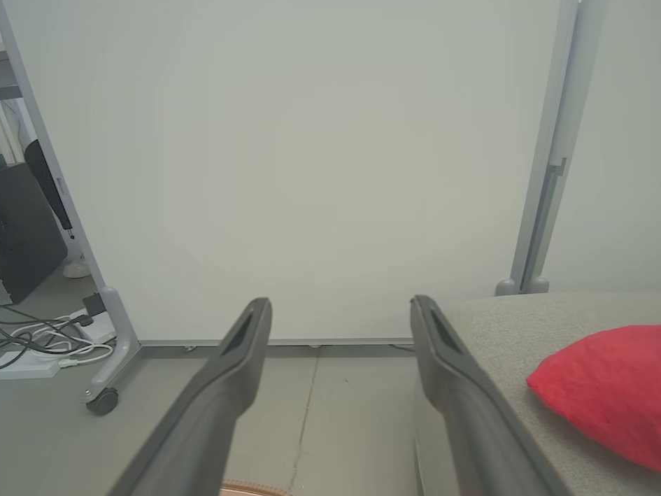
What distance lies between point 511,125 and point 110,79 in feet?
2.372

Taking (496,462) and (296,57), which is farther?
(296,57)

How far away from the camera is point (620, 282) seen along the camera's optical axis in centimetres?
73.0

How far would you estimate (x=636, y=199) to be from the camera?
651mm

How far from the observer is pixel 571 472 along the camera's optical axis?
0.816 feet

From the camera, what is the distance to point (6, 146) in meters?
2.096

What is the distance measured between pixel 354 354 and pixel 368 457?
27.6cm

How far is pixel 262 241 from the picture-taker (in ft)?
2.431

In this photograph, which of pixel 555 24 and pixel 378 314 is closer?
pixel 555 24

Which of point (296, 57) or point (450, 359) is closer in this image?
point (450, 359)

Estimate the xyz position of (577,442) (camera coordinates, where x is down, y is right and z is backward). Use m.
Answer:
(0.156, 0.198, -0.268)

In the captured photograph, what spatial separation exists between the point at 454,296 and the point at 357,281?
0.220 m

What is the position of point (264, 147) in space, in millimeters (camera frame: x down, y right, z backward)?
(-188, -126, -654)

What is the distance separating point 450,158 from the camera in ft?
2.123

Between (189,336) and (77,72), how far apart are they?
0.602 meters

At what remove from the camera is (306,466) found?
620 mm

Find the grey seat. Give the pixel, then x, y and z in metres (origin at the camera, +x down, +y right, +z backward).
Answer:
[519,325], at (0.095, 0.230, -0.415)

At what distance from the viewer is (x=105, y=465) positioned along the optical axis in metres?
0.649
